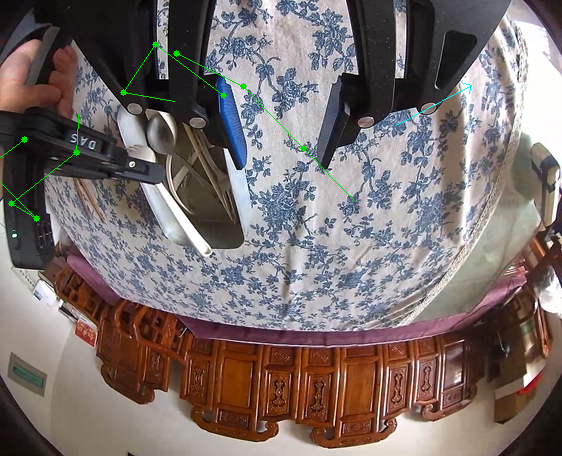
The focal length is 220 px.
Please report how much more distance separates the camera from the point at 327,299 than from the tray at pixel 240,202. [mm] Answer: The point at 327,299 is farther by 211 millimetres.
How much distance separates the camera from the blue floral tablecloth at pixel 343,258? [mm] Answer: It's roughly 351 millimetres from the lens.
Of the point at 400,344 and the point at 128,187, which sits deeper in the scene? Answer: The point at 400,344, I'd say.
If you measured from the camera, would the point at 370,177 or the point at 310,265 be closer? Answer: The point at 370,177, I think.
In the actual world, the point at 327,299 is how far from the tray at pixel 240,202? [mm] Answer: Straight line: 325 millimetres.
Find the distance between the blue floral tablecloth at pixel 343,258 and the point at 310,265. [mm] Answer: About 59 millimetres apart.
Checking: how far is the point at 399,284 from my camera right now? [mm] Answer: The point at 399,284 sits about 396 millimetres away.
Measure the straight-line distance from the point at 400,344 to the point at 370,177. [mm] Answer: Around 1283 millimetres, point to point.
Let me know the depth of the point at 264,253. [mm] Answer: Estimated at 359 millimetres.
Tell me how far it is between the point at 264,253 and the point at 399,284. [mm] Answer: Best guess: 294 millimetres.
